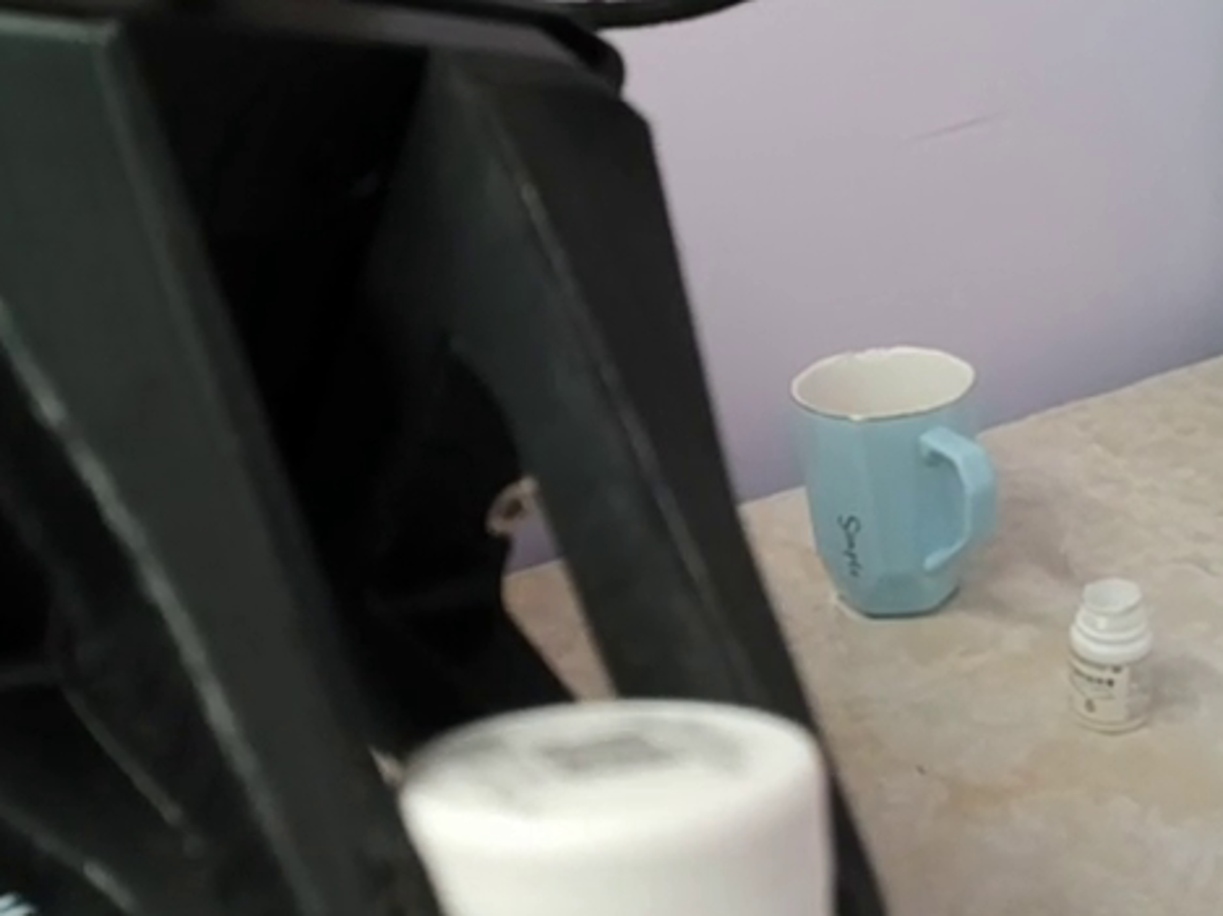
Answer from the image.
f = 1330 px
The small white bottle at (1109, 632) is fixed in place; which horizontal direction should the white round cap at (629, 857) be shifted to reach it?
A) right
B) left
A)
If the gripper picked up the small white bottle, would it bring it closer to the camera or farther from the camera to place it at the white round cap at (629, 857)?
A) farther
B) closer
B)
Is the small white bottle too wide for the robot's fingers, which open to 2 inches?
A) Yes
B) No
B)
